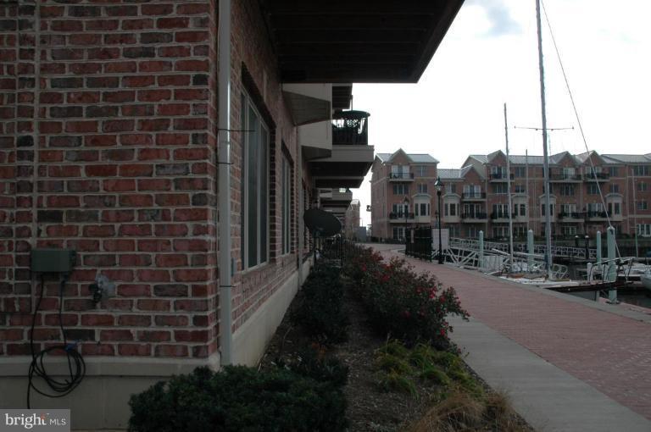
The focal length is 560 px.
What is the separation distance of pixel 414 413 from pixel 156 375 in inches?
81.4

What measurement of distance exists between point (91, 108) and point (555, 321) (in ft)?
29.9

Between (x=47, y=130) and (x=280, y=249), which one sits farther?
(x=280, y=249)

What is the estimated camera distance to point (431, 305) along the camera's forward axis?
730cm

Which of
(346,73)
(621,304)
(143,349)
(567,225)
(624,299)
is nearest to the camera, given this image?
(143,349)

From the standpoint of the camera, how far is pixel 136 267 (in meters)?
3.90

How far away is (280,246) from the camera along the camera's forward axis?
855 centimetres

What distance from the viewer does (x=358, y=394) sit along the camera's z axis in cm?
507

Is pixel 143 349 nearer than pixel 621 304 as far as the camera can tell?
Yes

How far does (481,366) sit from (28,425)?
494 centimetres

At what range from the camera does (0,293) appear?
3877mm

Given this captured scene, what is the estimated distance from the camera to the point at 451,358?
6.38 m

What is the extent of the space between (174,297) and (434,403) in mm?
2344

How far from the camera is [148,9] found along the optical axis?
397 centimetres

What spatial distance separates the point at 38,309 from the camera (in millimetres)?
3873

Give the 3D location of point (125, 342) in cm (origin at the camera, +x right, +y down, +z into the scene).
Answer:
(-137, 87, 387)

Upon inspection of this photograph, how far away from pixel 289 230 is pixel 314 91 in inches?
107

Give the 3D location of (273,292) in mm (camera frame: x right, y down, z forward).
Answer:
(-690, 1015, 7469)

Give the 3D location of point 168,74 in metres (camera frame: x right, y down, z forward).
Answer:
(-1.10, -0.99, 3.95)

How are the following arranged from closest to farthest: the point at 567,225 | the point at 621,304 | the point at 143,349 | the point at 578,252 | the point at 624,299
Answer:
the point at 143,349
the point at 621,304
the point at 624,299
the point at 578,252
the point at 567,225

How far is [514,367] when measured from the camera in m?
6.73

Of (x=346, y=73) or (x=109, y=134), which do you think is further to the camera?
(x=346, y=73)

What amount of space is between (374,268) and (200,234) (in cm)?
778
